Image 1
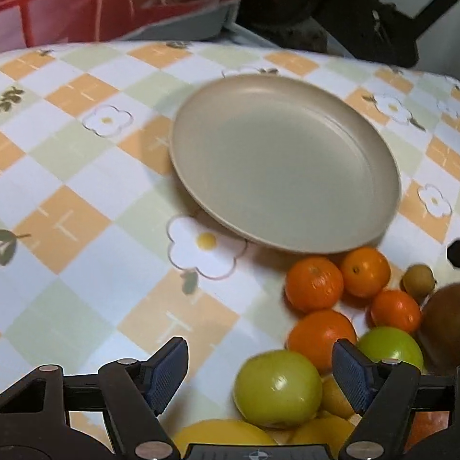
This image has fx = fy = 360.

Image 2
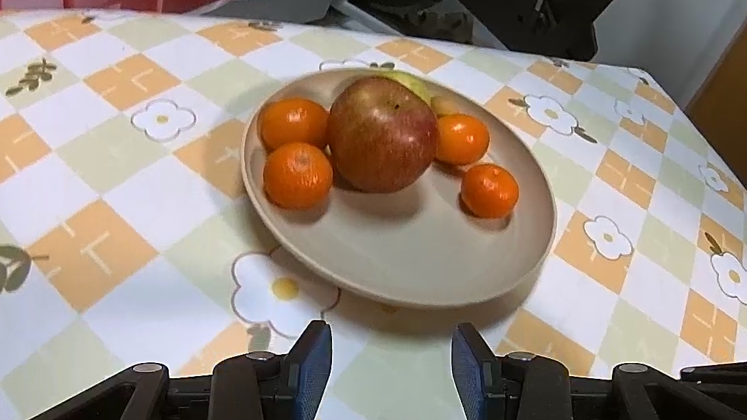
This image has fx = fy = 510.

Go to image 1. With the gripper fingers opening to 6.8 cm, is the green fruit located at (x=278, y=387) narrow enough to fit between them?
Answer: yes
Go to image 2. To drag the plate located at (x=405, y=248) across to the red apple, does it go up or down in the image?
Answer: up
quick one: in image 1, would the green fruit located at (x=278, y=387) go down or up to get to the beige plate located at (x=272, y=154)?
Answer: up
